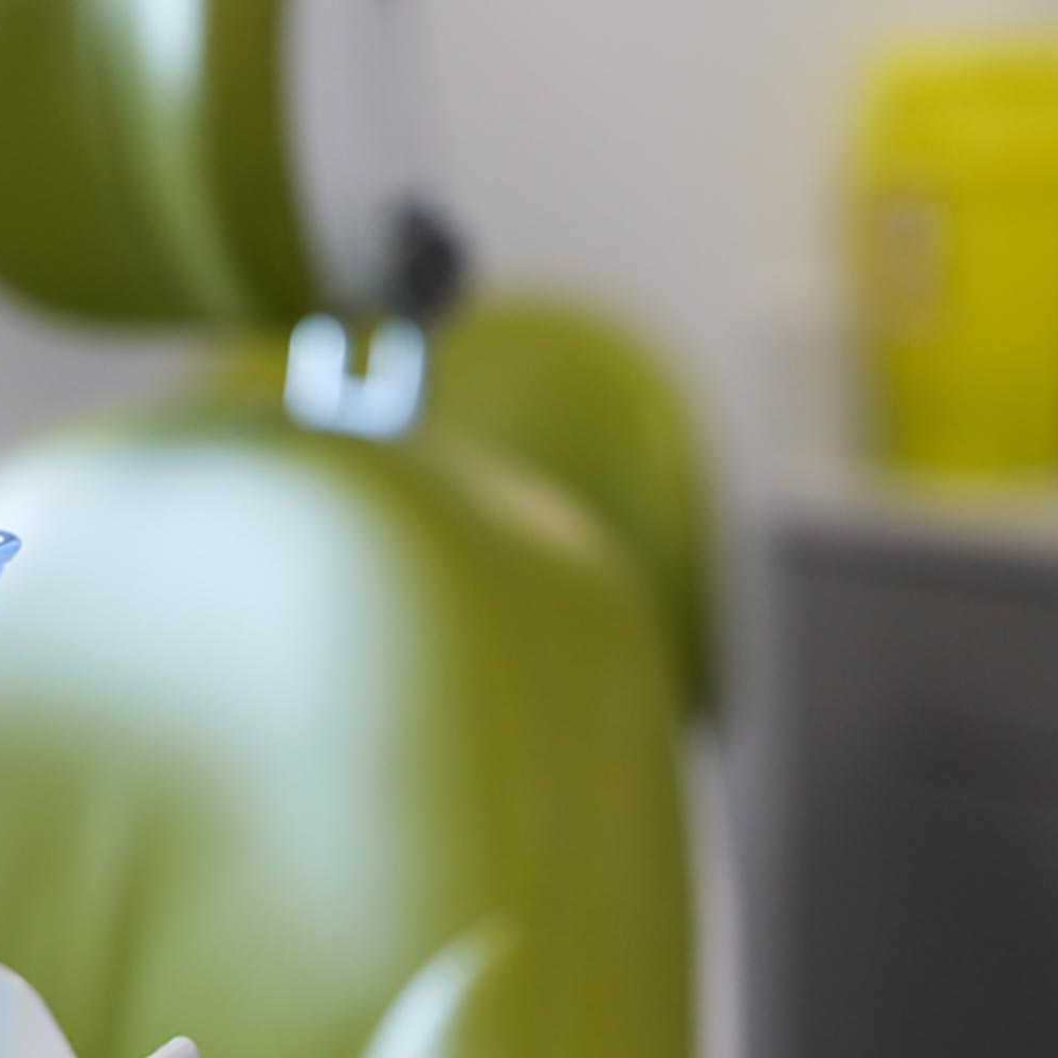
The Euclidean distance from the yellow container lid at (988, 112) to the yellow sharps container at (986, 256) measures 0.07 metres.
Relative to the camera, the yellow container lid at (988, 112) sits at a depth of 1.35 metres.
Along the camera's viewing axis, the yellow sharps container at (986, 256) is 1.35 metres out.
